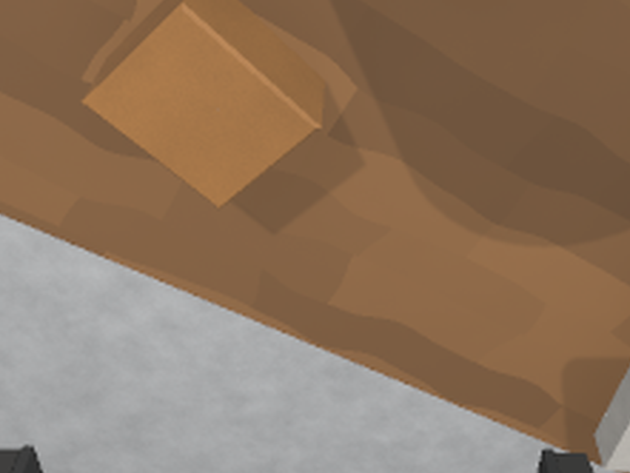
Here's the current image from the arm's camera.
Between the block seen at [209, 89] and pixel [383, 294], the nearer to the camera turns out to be the block seen at [209, 89].
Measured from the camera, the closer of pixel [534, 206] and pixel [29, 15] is pixel [29, 15].
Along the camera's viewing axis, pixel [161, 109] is 19.6 cm out.
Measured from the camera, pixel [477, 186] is 23.8 cm away.
